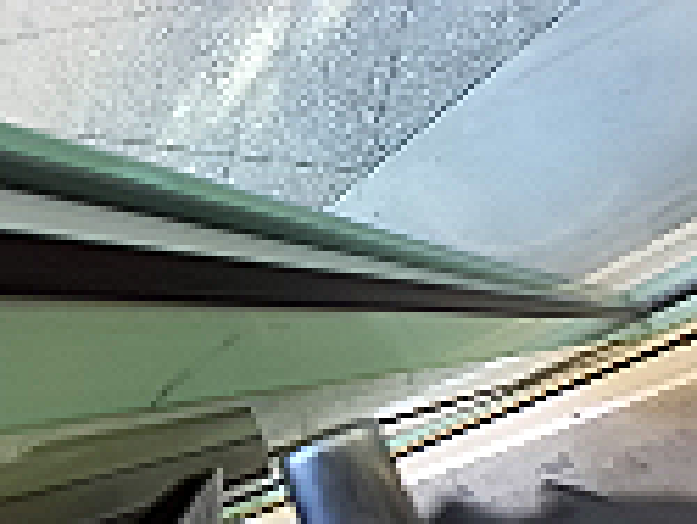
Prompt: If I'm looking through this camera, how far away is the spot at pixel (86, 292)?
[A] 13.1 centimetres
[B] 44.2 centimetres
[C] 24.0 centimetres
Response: [A] 13.1 centimetres

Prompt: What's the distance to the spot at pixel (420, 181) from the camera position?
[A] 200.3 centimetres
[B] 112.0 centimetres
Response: [B] 112.0 centimetres

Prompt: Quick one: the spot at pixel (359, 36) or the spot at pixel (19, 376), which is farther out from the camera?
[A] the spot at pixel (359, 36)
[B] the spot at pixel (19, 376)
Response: [A] the spot at pixel (359, 36)

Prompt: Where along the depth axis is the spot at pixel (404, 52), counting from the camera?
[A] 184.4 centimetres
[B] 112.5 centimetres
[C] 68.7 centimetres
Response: [B] 112.5 centimetres

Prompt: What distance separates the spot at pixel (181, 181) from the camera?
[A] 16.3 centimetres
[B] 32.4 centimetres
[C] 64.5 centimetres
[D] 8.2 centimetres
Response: [A] 16.3 centimetres

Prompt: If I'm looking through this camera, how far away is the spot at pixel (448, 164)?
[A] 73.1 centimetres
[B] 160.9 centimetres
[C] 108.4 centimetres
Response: [C] 108.4 centimetres

